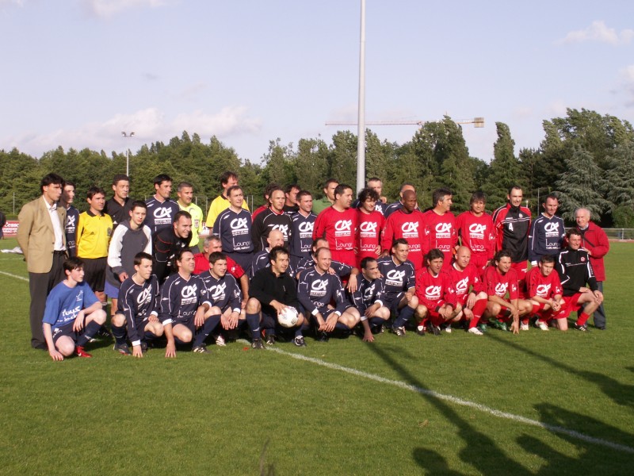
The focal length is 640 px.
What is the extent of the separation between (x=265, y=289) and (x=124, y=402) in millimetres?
2720

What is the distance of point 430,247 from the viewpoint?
923 cm

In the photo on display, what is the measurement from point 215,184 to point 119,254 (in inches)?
2501

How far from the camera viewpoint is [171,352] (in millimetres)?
7160

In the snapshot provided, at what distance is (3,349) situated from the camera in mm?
7625

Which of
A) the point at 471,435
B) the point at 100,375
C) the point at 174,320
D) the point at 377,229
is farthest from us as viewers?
the point at 377,229

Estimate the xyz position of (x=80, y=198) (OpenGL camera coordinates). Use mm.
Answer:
(-23095, 3830, -62312)

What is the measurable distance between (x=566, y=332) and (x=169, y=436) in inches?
253

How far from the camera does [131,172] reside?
66625 millimetres

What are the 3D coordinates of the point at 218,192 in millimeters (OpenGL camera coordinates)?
(-10831, 5002, -70062)

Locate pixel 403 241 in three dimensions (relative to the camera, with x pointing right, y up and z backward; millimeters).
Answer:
(1161, -48, -8539)

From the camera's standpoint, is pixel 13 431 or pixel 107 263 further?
pixel 107 263

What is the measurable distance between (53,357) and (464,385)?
4.39m

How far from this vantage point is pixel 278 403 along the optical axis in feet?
17.7

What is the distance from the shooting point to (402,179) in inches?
2057

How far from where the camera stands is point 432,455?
4.23m

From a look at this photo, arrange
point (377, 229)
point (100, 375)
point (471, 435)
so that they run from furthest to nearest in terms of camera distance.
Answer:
point (377, 229), point (100, 375), point (471, 435)

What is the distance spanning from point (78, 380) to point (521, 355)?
15.9 feet

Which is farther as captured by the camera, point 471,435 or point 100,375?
point 100,375

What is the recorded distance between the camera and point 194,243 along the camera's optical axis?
9234 mm

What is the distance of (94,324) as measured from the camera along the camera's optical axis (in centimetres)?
723

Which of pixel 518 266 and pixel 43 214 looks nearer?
pixel 43 214

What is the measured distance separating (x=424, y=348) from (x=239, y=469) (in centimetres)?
415
